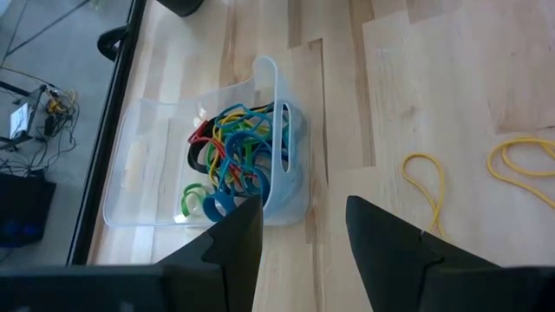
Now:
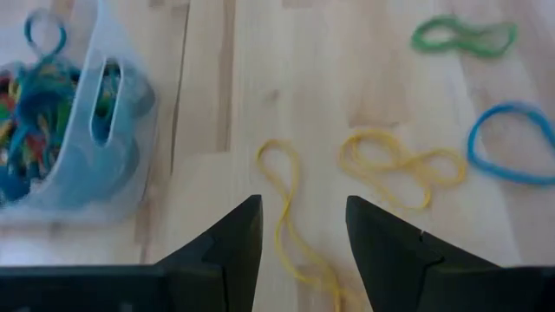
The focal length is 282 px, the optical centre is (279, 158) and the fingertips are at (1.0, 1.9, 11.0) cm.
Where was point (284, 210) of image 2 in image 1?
[433, 217]
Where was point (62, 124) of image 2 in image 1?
[250, 156]
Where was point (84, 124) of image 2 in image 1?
[278, 161]
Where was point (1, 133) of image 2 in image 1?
[213, 165]
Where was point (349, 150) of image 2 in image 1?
[499, 157]
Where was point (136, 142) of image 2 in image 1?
[300, 163]
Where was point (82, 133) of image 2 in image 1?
[278, 167]
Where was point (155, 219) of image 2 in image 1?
[320, 224]
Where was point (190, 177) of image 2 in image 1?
[344, 189]
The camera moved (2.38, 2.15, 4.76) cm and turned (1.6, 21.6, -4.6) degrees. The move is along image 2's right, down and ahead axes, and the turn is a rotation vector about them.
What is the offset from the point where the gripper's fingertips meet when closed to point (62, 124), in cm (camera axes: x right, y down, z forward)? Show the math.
Match in image 1: (250, 156)
Lens distortion: small
With the camera's turn undone = (250, 156) rotated by (-1.6, -21.6, 4.6) degrees = (132, 157)
Disparity in x = 132 - 62 = 70 px
Pixels from centre = 132 - 279 = -147 px
Depth = (focal length * move right - pixels from centre * move ahead) / disparity = (282 * 2.38 - (-147) * 4.76) / 70 = (671.16 - (-699.72)) / 70 = 1370.88 / 70 = 19.6 cm
Right of the camera: about -15.3 cm
Down from the camera: about -2.4 cm
Offset = (right, down, depth) - fingertips = (-15.3, -2.4, 19.6) - (1.0, 1.9, 11.0) = (-16.3, -4.3, 8.6) cm
Between the fingers? no
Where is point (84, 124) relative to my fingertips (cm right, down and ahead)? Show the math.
Match in image 1: (278, 161)
Lens distortion: small
With the camera's turn undone = (278, 161) rotated by (-1.6, -21.6, 4.6) degrees = (166, 165)
Disparity in x = 166 - 84 = 82 px
Pixels from centre = 166 - 279 = -113 px
Depth = (focal length * move right - pixels from centre * move ahead) / disparity = (282 * 2.38 - (-113) * 4.76) / 82 = (671.16 - (-537.88)) / 82 = 1209.04 / 82 = 14.7 cm
Right of the camera: about -10.3 cm
Down from the camera: about -1.8 cm
Offset = (right, down, depth) - fingertips = (-10.3, -1.8, 14.7) - (1.0, 1.9, 11.0) = (-11.3, -3.7, 3.7) cm
Between the fingers? no
